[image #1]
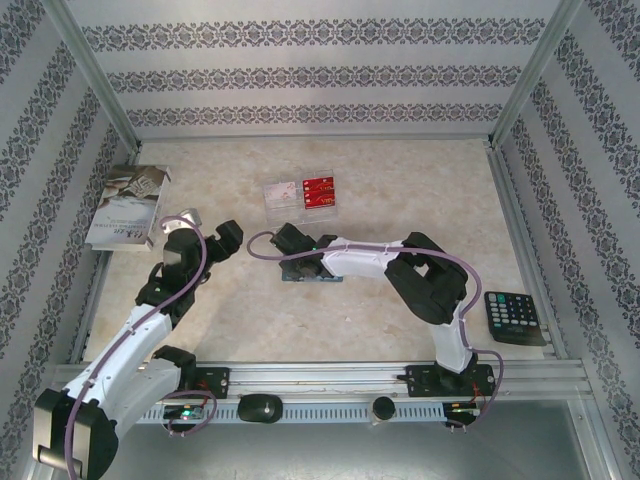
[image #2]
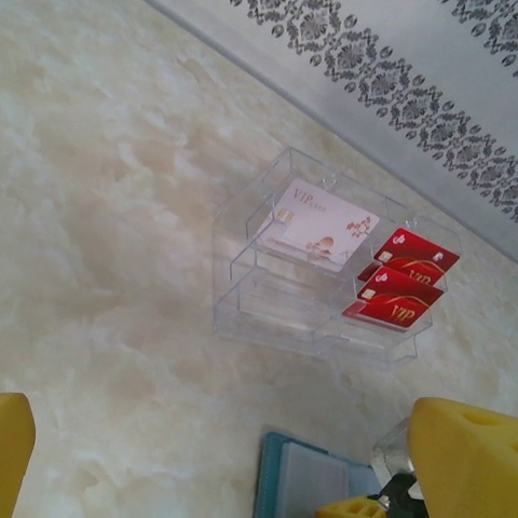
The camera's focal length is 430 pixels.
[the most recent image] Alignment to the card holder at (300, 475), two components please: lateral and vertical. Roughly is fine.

Lining up the fingers on the card holder at (300, 475) means moving them 54 mm right and 180 mm down.

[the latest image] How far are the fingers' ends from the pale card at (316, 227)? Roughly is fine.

Straight-line range from the fingertips to the pale card at (316, 227): 233 mm.

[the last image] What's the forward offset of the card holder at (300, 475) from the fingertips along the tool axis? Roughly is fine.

Ignoring sideways offset, the card holder at (300, 475) is ahead of the fingertips along the tool axis by 122 mm.

